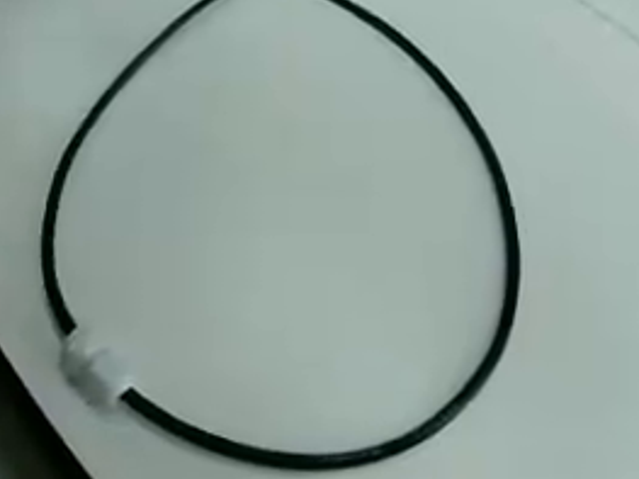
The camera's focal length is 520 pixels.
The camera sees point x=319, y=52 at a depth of 31.9 cm.
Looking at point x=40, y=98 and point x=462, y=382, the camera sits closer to point x=462, y=382.
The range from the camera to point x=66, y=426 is 17.4 cm.
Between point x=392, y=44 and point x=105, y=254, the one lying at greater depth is point x=392, y=44.
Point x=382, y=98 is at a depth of 29.8 cm.
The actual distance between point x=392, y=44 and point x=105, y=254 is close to 23.3 cm.
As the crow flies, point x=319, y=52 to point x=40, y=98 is 17.9 cm.
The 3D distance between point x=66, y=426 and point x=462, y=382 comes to 16.3 cm.
